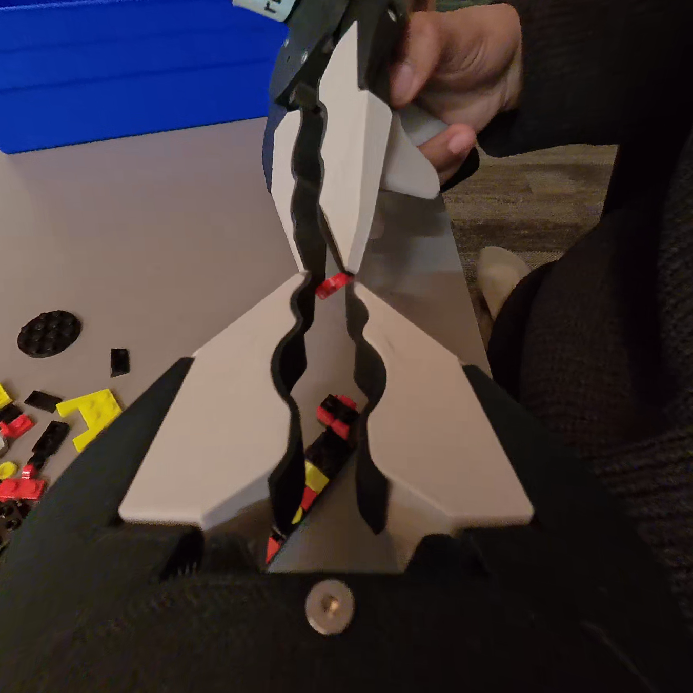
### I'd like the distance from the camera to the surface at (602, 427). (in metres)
0.166 metres

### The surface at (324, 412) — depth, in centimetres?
17.2 centimetres

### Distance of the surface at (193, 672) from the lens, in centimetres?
4.6 centimetres

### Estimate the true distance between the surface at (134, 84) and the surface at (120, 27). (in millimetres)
42 millimetres

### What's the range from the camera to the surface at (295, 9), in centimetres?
20.7 centimetres

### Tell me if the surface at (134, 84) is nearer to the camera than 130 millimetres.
No

